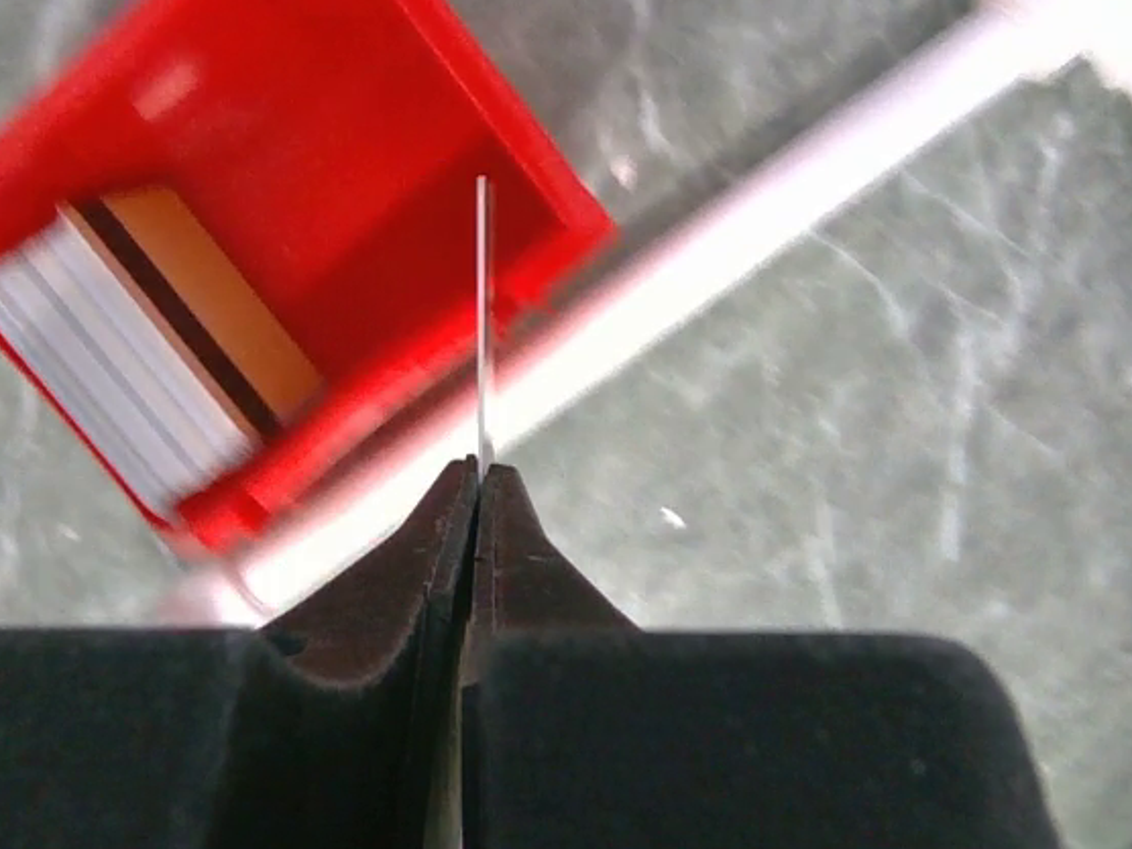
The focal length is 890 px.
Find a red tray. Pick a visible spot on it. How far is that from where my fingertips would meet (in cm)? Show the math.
Where the fingertips would meet: at (480, 481), depth: about 14.9 cm
Red tray: at (292, 90), depth: about 29.2 cm
Forward = object depth - fingertip depth = 29.2 - 14.9 = 14.3 cm
Right of the fingertips: about -6.8 cm
Down from the fingertips: about -11.1 cm
Distance = sqrt(forward^2 + right^2 + down^2) = sqrt(14.3^2 + (-6.8)^2 + (-11.1)^2) = 19.3 cm
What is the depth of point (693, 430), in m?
0.309
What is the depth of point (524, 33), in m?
0.288
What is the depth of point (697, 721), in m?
0.031
